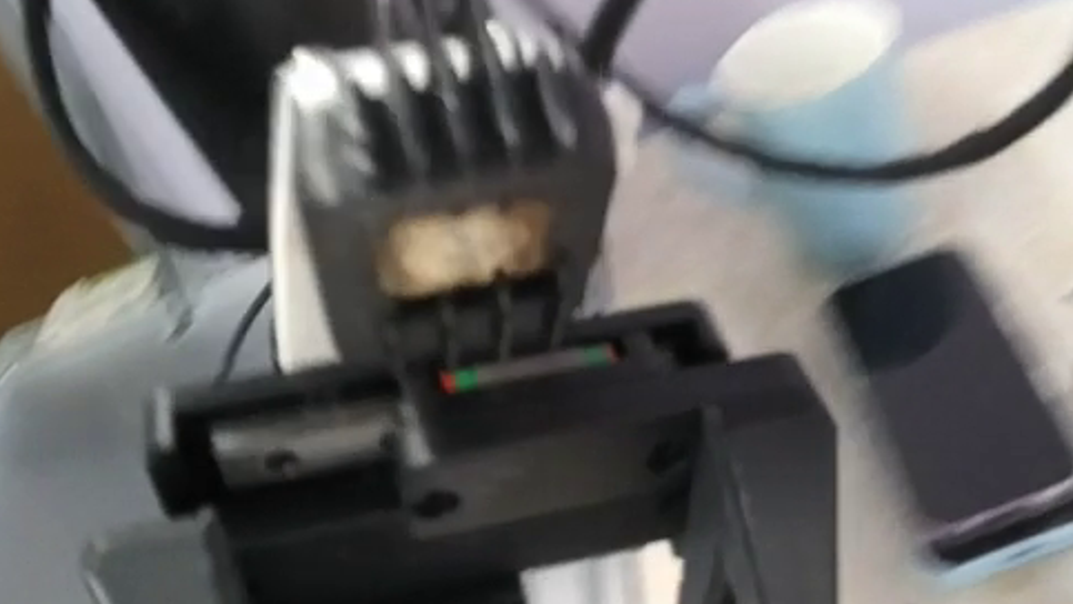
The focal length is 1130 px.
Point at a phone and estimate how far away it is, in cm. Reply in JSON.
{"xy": [1007, 494], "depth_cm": 39.4}
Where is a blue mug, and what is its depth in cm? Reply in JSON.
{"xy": [834, 92], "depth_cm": 46.8}
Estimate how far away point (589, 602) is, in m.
0.46
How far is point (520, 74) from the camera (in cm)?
11.4
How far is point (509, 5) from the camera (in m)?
0.70
